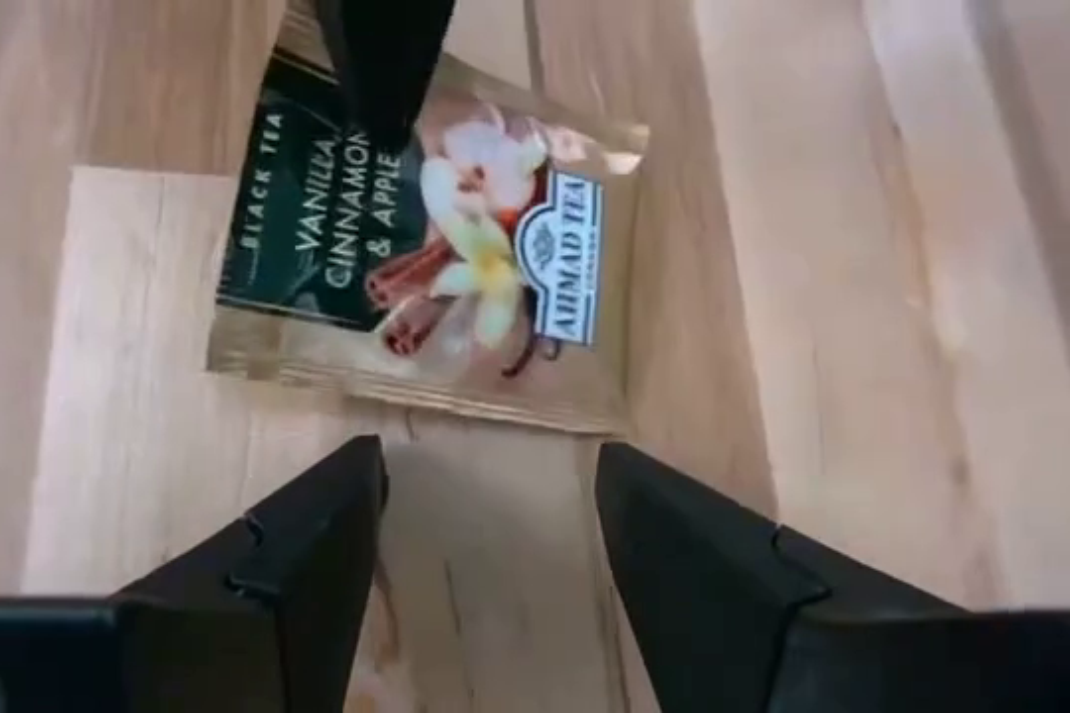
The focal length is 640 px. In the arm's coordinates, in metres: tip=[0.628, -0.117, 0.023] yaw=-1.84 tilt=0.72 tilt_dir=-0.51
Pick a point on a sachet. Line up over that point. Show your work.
Sachet: at (478, 319)
Going straight down, the gripper lands at: (500, 475)
Gap right in the image ~ -0.004 m
Gap up in the image ~ 0.027 m
Image right, in the arm's axes = (cos(yaw), sin(yaw)) = (cos(-1.84), sin(-1.84)) = (-0.266, -0.964)
Image up, in the arm's axes = (-sin(yaw), cos(yaw)) = (0.964, -0.266)
Move = gap right * image right + gap up * image up = -0.004 * (-0.266, -0.964) + 0.027 * (0.964, -0.266) = (0.027, -0.003) m
Target = tip + move = (0.628, -0.117) + (0.027, -0.003) = (0.655, -0.120) m
Distance to move = sqrt(0.027**2 + (-0.003)**2) = 0.027 m
Lined up before moving (within 0.02 m)? 0.027 >= 0.02, so no
